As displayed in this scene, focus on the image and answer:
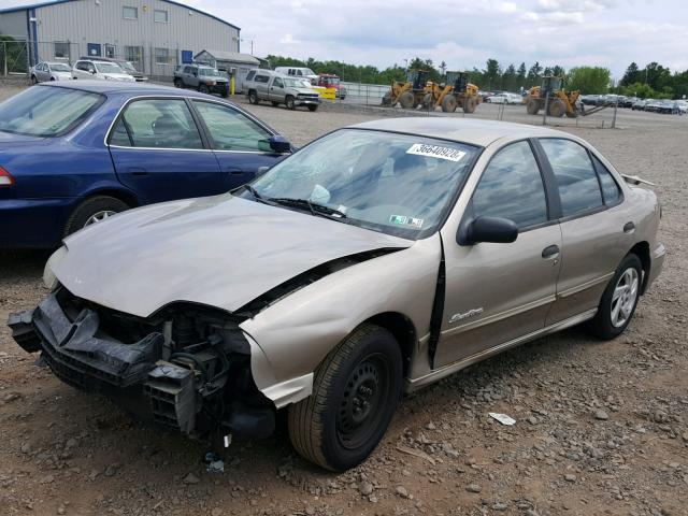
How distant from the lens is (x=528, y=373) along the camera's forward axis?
463 centimetres

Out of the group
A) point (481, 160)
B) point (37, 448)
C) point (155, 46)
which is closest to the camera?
point (37, 448)

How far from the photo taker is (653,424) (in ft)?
13.3

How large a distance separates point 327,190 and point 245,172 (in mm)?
2793

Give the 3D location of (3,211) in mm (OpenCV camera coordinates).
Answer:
(-2526, -347, 5098)

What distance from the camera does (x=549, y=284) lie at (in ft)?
13.9

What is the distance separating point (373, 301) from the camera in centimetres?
309

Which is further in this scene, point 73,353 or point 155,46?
point 155,46

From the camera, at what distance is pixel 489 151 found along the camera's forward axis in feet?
13.2

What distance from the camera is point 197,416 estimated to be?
2803 millimetres

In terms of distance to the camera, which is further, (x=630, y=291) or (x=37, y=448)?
(x=630, y=291)

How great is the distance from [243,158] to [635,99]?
82749mm

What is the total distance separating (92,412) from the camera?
3.61 m

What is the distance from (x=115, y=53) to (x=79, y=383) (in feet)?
195

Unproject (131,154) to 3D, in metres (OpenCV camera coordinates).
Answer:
(-1.82, -0.89, 5.88)

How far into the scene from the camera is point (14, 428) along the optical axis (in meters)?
3.45

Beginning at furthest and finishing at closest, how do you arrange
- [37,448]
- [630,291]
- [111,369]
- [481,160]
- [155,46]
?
1. [155,46]
2. [630,291]
3. [481,160]
4. [37,448]
5. [111,369]

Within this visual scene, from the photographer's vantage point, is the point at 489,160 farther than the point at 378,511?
Yes

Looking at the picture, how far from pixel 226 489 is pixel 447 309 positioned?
4.55 ft

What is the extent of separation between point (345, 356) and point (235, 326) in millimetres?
509

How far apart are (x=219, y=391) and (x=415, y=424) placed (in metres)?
1.41

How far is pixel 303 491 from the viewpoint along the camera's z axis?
311 cm

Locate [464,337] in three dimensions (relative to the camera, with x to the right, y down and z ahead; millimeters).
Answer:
(657, 429, 3730)
